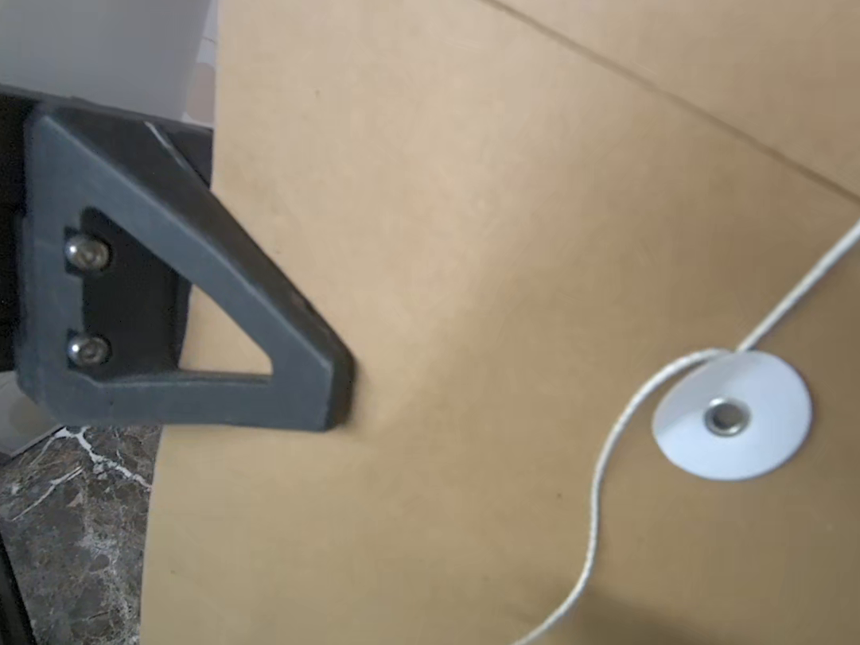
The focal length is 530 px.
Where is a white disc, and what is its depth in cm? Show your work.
Pixel: (736, 415)
Edge pixels: (706, 363), (761, 474)
Size in pixels = √((761 - 706)² + (474 - 363)²) = 124 px
True size ≈ 2.1 cm
Depth = focal length × true size / size in pixels = 530 × 2.1 / 124 = 9.0 cm
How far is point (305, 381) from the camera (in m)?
0.106
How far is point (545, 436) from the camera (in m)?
0.102
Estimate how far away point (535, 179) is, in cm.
8.3
